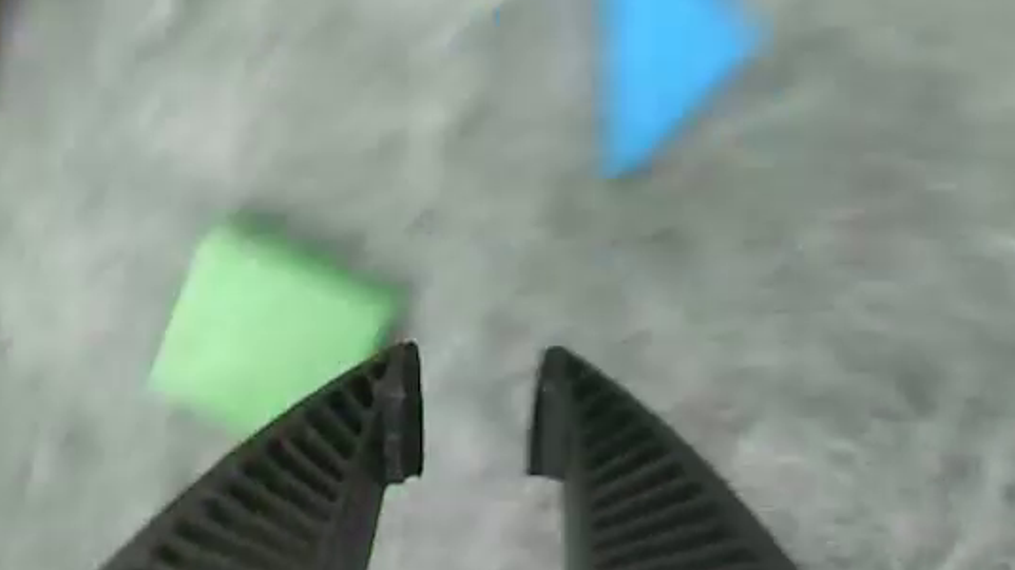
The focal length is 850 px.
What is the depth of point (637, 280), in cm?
16.7
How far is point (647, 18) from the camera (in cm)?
14.9
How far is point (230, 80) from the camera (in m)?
0.155
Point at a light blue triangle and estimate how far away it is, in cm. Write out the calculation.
Pixel: (660, 31)
Edge pixels: (595, 34), (759, 29)
Span in the image = √((759 - 595)² + (34 - 29)²) = 164 px
Real span ≈ 3.1 cm
Depth = focal length · real span / span in the image = 850 · 3.1 / 164 = 16.1 cm
